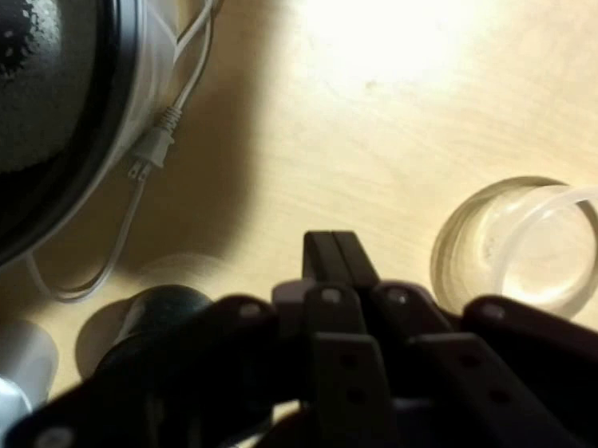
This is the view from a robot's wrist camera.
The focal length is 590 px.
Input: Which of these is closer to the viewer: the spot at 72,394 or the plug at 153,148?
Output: The spot at 72,394 is closer.
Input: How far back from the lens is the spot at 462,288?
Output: Approximately 20.1 inches.
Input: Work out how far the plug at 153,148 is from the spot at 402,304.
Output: They're about 13.4 inches apart.
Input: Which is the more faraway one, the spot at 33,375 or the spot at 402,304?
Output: That's the spot at 33,375.
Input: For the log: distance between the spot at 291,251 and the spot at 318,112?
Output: Roughly 4.5 inches in a straight line.
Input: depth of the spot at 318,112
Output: 17.9 inches or so.
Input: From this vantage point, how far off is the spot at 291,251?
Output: It's about 19.2 inches away.
